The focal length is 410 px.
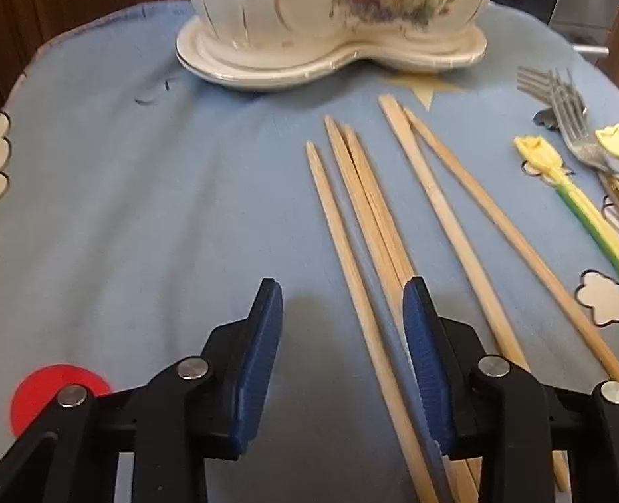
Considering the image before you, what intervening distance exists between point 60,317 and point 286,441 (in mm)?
85

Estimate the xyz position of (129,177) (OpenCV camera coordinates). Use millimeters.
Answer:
(-76, -29, 159)

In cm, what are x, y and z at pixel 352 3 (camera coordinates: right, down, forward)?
(1.9, -11.4, 16.4)

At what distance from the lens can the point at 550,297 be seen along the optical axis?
0.138 m

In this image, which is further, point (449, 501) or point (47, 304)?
point (47, 304)

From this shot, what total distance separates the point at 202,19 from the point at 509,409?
20.0 cm

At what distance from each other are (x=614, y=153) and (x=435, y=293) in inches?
6.37

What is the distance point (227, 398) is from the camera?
76mm

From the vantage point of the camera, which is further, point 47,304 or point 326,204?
point 326,204

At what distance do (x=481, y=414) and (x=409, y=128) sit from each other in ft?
0.488

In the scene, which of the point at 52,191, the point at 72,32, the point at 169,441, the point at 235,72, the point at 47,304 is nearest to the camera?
the point at 169,441

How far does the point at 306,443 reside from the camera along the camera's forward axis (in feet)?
0.361

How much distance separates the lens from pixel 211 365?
8.2 centimetres

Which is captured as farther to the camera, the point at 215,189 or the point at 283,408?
the point at 215,189

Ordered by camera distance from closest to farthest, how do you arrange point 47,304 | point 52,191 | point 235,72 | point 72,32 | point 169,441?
point 169,441, point 47,304, point 52,191, point 235,72, point 72,32

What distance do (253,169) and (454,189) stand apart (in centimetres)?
8.7

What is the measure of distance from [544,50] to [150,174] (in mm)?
302

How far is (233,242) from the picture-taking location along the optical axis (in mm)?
147

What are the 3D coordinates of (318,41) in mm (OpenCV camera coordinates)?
(3, -100, 179)

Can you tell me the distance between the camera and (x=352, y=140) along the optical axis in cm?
17.8

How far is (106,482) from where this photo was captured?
65mm

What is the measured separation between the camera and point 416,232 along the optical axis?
0.507ft

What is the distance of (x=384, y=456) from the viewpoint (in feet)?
0.355
